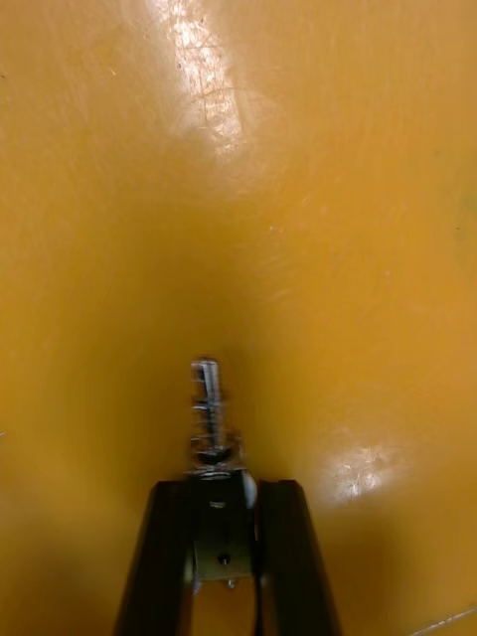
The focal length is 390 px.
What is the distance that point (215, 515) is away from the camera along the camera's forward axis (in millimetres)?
92

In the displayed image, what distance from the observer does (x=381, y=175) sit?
0.290 feet

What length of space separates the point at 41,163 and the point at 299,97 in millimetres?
56

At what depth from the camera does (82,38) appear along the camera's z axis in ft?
0.250

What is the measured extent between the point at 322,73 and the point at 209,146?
0.029 metres

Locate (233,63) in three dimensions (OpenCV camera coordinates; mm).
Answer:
(1, -51, 80)

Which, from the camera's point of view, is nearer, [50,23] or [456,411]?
[50,23]

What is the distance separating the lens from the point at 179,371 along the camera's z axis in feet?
0.309

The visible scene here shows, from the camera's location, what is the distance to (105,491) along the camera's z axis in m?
0.100

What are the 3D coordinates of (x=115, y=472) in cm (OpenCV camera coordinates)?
(-2.9, 4.2, 9.9)

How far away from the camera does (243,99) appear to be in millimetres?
82

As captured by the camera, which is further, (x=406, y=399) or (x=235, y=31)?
(x=406, y=399)

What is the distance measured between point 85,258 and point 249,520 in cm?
7.2

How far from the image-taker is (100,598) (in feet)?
0.351

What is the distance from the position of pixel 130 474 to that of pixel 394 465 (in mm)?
71

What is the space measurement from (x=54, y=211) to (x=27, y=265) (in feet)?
0.044

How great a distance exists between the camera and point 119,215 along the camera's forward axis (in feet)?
0.278

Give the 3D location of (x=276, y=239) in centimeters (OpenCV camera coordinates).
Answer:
(1.1, -1.6, 8.9)

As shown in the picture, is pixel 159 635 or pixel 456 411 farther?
pixel 456 411

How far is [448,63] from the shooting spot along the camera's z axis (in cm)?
8.4

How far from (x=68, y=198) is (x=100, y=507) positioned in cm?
7.7
